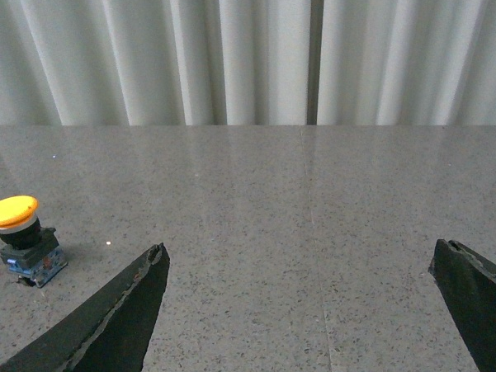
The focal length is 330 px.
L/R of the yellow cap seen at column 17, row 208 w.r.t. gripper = left
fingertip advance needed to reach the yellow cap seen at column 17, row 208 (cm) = 15.0
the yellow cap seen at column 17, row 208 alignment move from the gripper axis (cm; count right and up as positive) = [-21.8, -9.0]
